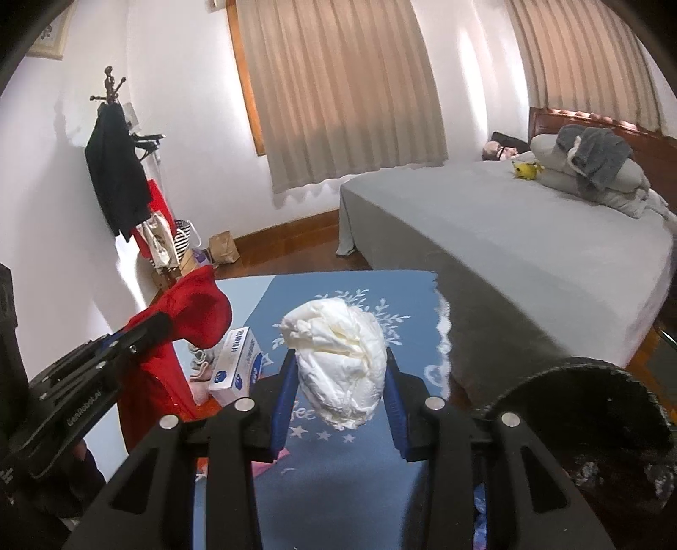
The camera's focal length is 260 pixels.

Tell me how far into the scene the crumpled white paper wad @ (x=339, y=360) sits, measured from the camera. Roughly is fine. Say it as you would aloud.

ten centimetres

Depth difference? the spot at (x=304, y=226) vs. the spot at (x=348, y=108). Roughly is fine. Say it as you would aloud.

forty-seven centimetres

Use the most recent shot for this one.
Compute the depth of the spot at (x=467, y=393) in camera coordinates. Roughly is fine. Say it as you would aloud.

sixty-eight centimetres

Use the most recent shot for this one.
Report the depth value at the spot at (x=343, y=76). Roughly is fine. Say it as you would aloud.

one hundred sixty-two centimetres

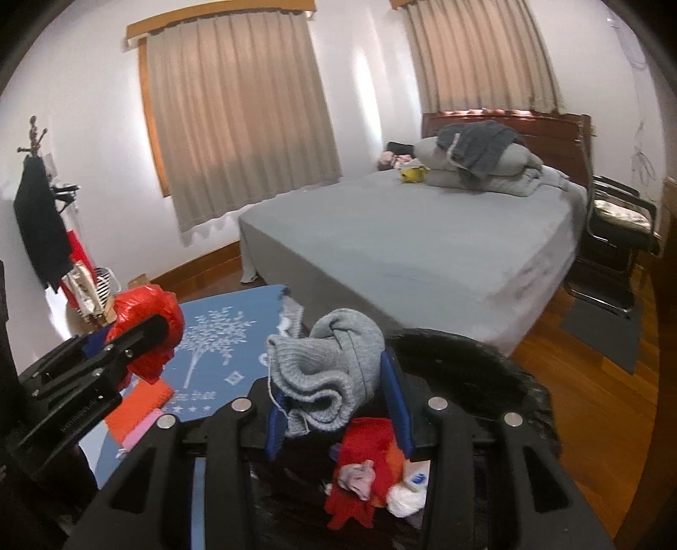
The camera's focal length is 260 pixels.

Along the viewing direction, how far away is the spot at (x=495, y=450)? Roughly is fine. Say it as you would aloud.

six centimetres

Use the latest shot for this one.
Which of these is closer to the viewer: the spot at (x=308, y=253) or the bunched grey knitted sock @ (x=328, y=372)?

the bunched grey knitted sock @ (x=328, y=372)

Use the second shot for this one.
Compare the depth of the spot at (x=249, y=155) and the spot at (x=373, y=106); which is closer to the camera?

the spot at (x=249, y=155)

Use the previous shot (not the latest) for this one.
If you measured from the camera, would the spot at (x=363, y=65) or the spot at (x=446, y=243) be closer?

the spot at (x=446, y=243)

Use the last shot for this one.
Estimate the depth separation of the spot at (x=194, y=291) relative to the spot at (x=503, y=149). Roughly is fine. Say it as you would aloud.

ninety-one centimetres

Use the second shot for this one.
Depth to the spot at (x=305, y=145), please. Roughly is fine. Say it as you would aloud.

two hundred twenty centimetres

